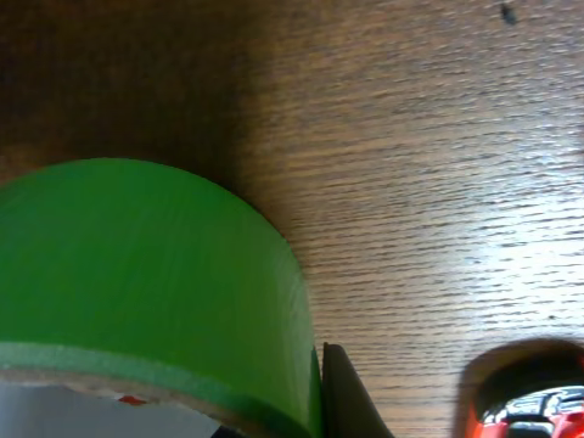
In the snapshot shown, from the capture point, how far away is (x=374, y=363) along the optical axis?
120mm

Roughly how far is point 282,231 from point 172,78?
4.2 cm

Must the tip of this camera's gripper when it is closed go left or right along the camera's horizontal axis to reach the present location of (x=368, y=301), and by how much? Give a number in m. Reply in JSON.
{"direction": "right", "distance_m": 0.018}

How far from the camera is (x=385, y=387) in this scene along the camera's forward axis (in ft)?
0.411

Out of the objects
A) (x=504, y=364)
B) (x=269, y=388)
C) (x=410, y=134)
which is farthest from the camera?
(x=504, y=364)

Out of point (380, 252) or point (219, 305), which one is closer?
point (219, 305)

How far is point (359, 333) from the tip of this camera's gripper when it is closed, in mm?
25

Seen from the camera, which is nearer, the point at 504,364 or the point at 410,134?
the point at 410,134

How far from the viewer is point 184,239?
2.78 inches

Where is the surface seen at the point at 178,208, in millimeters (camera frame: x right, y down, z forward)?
(-21, -2, 76)

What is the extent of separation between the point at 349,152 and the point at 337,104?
0.036 ft

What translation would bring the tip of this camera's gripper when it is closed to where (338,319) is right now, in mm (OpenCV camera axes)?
(10, -6, 17)

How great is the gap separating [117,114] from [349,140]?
0.050 m

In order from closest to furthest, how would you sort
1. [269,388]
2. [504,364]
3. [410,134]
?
1. [269,388]
2. [410,134]
3. [504,364]

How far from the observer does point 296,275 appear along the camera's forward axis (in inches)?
3.70

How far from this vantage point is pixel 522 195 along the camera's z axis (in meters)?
0.084

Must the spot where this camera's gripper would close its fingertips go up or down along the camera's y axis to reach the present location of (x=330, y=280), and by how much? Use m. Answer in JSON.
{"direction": "up", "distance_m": 0.018}

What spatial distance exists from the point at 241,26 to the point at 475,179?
0.186ft

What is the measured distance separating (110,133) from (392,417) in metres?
0.124

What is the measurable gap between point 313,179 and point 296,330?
0.033 metres

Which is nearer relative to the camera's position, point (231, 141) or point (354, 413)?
point (354, 413)

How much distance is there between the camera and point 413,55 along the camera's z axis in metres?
0.072

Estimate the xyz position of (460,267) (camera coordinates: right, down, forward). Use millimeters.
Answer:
(42, 12, 96)

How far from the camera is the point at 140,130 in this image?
0.285 feet

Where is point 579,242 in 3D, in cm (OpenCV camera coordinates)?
(6.6, 0.5, 8.8)

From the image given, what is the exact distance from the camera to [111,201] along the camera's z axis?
72 mm

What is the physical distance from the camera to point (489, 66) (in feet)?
0.234
